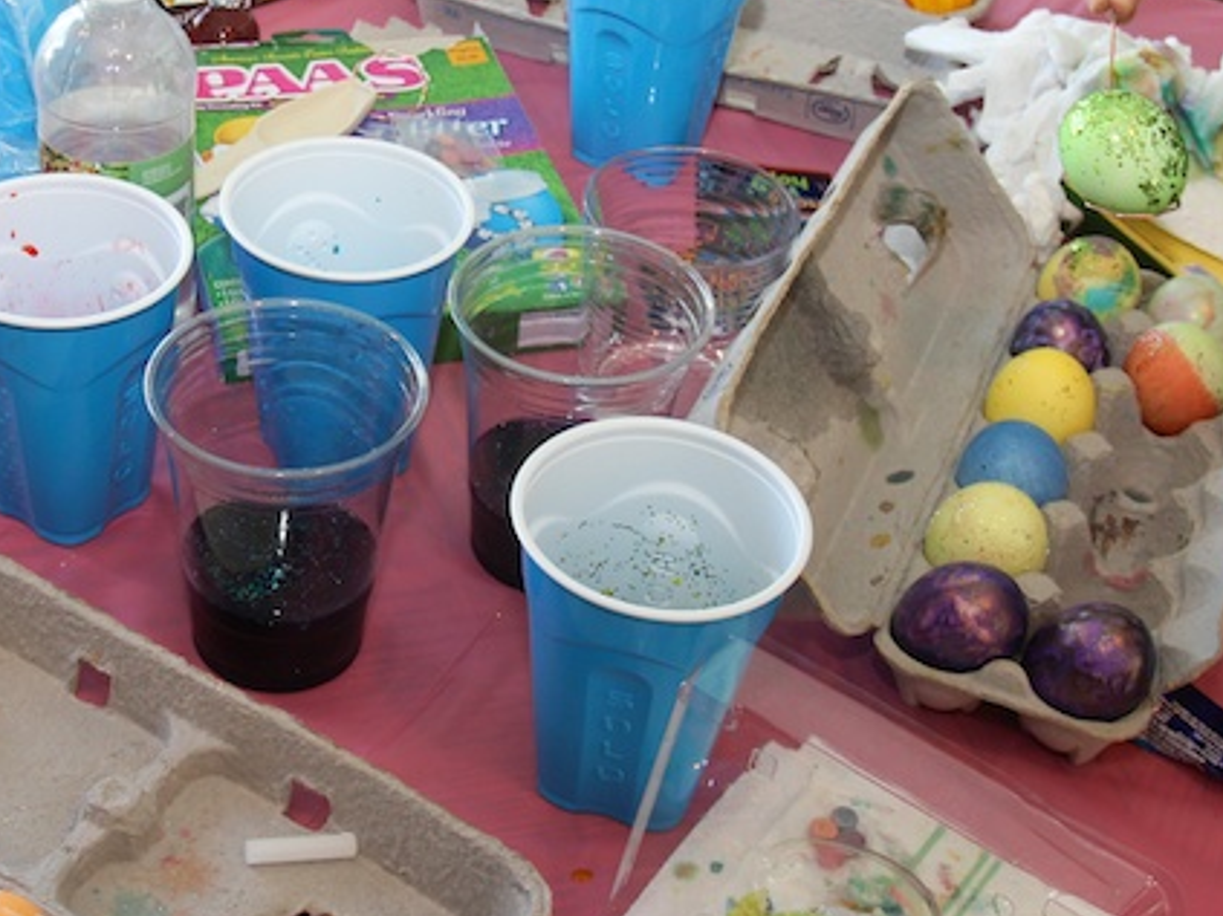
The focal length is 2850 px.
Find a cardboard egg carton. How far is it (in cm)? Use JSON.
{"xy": [917, 403], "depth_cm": 107.3}
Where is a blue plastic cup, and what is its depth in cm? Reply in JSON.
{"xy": [646, 602], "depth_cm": 92.1}
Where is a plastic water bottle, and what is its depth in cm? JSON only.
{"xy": [117, 70], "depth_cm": 107.9}
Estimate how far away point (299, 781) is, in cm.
92.7
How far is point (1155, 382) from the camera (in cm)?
107.4
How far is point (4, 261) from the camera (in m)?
1.019
